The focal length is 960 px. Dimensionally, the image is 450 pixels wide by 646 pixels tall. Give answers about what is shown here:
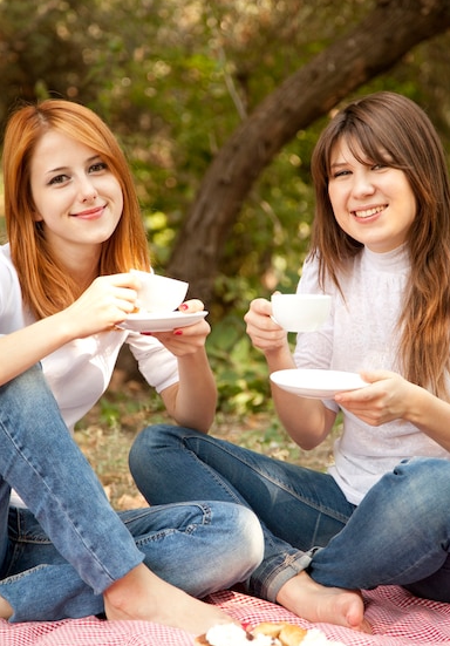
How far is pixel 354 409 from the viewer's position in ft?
7.27

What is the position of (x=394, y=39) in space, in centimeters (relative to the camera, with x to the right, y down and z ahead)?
(99, -165, 561)

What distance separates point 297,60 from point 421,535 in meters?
5.26

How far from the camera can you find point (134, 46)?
612 centimetres

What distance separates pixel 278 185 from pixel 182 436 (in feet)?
14.0

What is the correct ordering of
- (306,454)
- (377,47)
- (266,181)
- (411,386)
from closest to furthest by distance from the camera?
(411,386) → (306,454) → (377,47) → (266,181)

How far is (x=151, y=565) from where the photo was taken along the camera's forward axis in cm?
243

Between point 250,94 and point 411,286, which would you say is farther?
point 250,94

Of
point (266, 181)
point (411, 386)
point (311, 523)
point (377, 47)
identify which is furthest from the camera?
point (266, 181)

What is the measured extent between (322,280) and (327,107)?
10.8 ft

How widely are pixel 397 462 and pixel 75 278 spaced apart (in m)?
1.05

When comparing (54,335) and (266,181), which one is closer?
(54,335)

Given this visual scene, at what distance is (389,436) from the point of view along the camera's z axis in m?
2.56

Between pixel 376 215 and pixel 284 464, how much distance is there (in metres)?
0.77

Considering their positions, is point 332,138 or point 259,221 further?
point 259,221

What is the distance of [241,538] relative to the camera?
240 cm

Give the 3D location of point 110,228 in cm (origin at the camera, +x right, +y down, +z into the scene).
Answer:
(-32, -26, 268)

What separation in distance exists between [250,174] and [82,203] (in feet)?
10.9

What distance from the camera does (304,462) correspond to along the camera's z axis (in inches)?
166

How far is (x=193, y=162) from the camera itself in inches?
273

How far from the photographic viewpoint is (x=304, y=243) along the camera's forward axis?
21.0 feet

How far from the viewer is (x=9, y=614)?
2452 mm

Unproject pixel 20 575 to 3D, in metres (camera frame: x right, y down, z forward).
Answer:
(-0.52, 0.64, 2.44)
